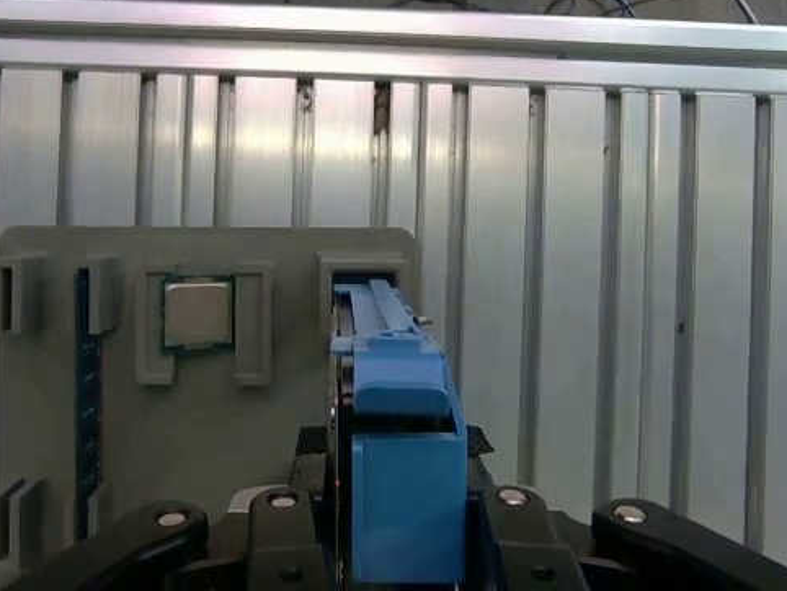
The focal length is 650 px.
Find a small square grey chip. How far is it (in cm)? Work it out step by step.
Location: (196, 306)
Edge pixels: (164, 313), (231, 313)
Apparent span = 231 - 164 = 67 px
Actual span: about 3.2 cm
Depth = focal length * actual span / apparent span = 650 * 3.2 / 67 = 31.0 cm
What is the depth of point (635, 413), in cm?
33.3
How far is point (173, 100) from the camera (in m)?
0.33
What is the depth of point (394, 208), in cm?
33.3
